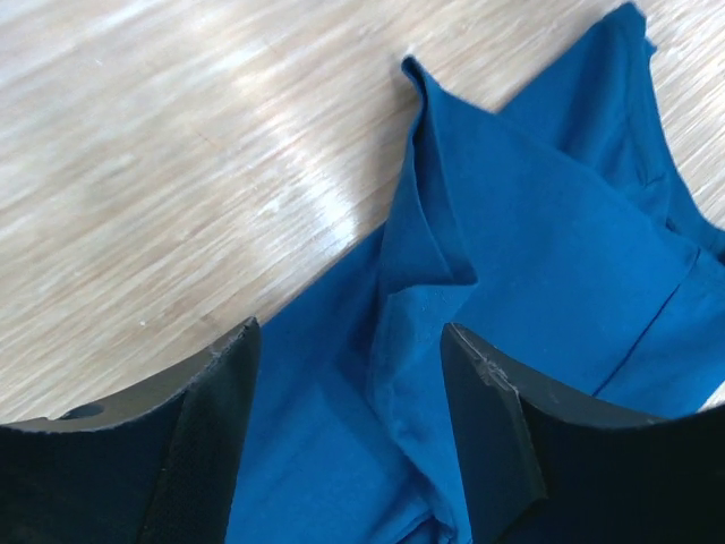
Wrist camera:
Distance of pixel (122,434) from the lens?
6.1 cm.
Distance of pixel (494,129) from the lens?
21.5 cm.
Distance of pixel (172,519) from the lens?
7.8 cm.
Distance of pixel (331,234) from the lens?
19.8 cm.
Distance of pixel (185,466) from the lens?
8.3 cm.
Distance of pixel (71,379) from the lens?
16.6 cm.
